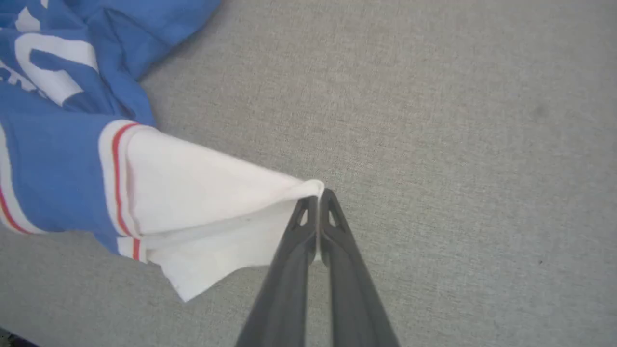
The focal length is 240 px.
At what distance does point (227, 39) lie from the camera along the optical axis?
184mm

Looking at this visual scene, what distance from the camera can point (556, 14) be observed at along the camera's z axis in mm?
197

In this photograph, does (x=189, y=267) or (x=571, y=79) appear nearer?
(x=189, y=267)

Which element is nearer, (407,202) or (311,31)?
(407,202)

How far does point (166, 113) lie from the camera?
0.170 m

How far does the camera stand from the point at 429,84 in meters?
0.176

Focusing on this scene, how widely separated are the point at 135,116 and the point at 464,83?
24.2 centimetres

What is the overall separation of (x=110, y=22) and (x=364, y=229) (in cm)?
22.6

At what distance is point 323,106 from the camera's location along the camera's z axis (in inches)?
6.78

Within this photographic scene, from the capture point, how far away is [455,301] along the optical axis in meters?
0.147

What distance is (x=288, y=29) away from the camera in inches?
7.35

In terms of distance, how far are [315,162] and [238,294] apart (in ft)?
0.329

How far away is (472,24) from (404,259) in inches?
7.72

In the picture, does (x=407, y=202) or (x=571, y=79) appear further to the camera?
(x=571, y=79)

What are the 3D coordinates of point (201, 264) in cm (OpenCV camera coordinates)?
(-6.9, 6.0, 15.4)

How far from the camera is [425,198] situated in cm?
15.9

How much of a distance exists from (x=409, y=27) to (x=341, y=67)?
68 mm

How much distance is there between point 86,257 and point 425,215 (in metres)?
0.234

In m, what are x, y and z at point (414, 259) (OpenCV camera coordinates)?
(0.069, 0.056, 0.152)

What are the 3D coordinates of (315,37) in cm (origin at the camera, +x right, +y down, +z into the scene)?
(0.6, -10.5, 18.5)

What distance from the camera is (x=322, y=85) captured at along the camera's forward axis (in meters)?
0.176
